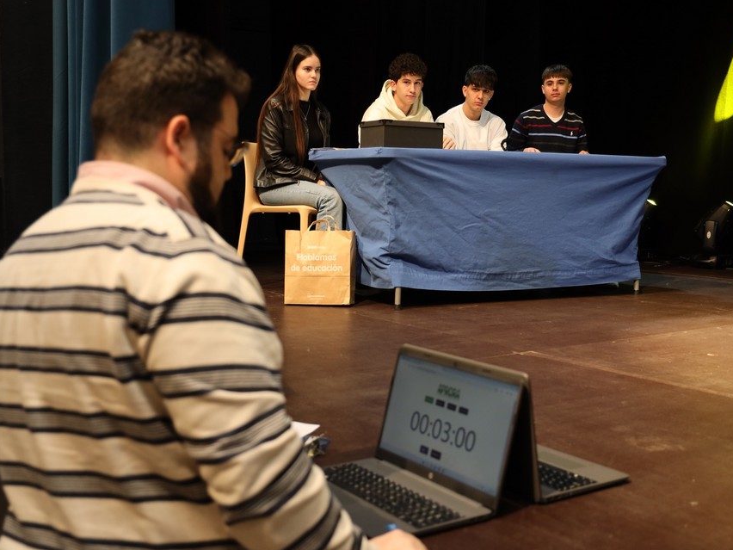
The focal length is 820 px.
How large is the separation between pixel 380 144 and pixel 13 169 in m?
2.08

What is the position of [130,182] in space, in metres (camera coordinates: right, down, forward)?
(-0.21, -0.08, 0.74)

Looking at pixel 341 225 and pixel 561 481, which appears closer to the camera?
pixel 561 481

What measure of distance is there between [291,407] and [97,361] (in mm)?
1264

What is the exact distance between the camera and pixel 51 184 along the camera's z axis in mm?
4358

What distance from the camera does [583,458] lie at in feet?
5.34

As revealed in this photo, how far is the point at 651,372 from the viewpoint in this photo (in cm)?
237

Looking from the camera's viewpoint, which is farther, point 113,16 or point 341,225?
point 341,225

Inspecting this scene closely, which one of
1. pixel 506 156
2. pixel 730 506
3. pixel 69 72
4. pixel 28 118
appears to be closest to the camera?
pixel 730 506

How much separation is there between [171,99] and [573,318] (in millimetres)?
2780

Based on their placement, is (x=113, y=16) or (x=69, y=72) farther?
(x=69, y=72)

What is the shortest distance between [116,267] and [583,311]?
3.05m

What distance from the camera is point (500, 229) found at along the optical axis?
3613 mm

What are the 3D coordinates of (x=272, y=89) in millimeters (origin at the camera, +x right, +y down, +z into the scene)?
(-790, -1558, 6890)

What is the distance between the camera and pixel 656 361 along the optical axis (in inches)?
98.6

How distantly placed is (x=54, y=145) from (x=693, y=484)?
92.9 inches

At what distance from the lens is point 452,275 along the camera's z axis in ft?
11.6

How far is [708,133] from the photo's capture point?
6.39 metres

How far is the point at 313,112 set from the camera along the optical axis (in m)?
4.05

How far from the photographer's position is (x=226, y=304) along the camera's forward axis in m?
0.67

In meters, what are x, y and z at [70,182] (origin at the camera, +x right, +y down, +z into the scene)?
(-1.03, -0.32, 2.85)

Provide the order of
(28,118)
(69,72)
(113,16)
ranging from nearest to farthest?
(113,16) → (69,72) → (28,118)

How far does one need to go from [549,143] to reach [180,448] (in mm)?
3954
